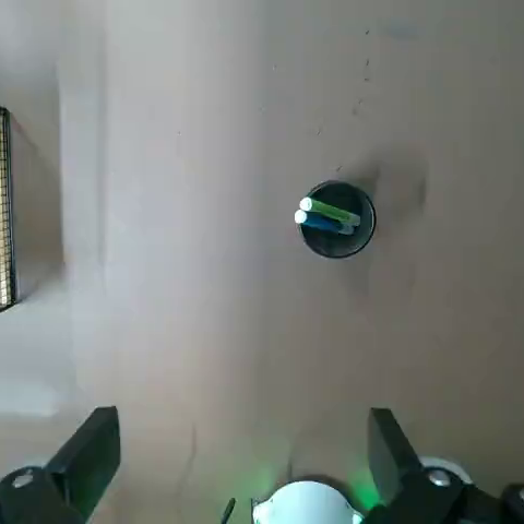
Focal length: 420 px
Compute the x-y correction (end-effector frame, no approach) needed to point the gripper at the pen holder at (368, 231). In centimetres, please. Roughly is fine. Use signs: + is right and down.
=> (13, -5)
How far in front of the tool tip does the pen holder at (368, 231) sit along the tool axis, ignoring sideways offset (centimetres)? Roughly is fine.
=> 38
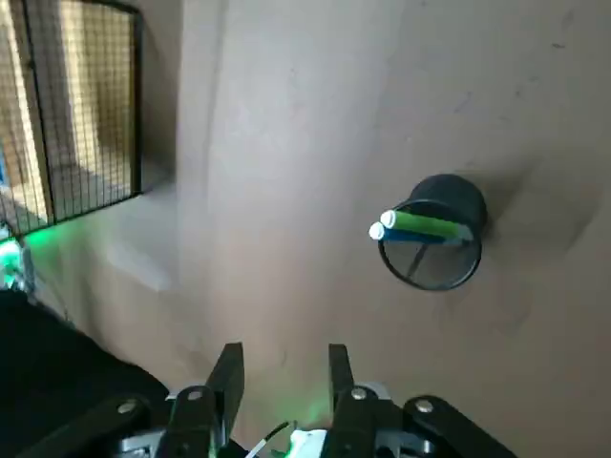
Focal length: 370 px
Compute the x-y correction (end-effector frame, no approach) needed to point the gripper at the cup. In centimetres, please. Roughly is fine. Use signs: + is right and down.
=> (15, -6)
How far in front of the tool tip does the cup sit along the tool axis, ignoring sideways offset (centimetres)? Roughly is fine.
=> 19
